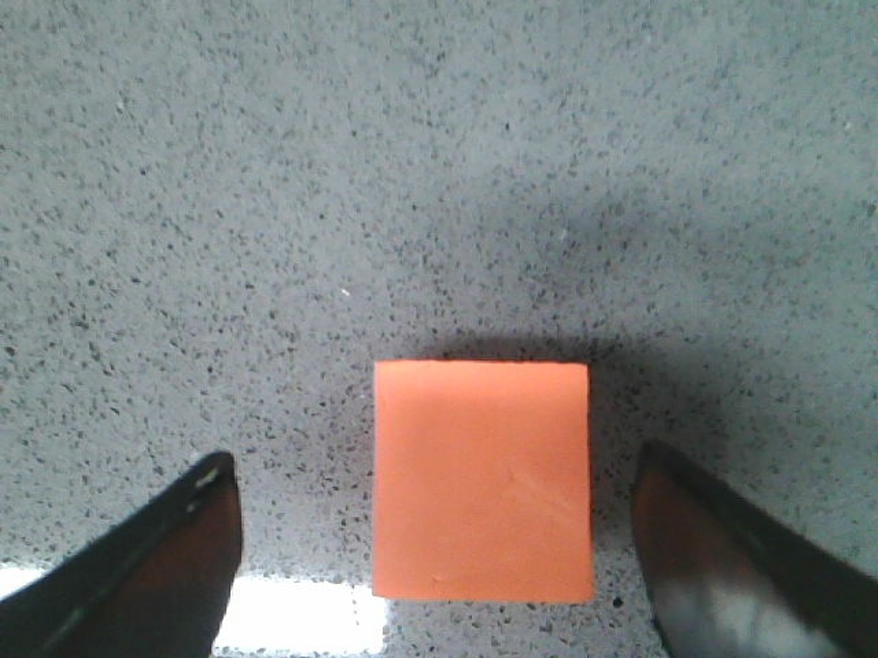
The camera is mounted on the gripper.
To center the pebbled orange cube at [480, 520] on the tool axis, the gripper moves 0.3 in to the right and 1.7 in down.
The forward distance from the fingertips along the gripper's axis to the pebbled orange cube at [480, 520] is 1.9 in.
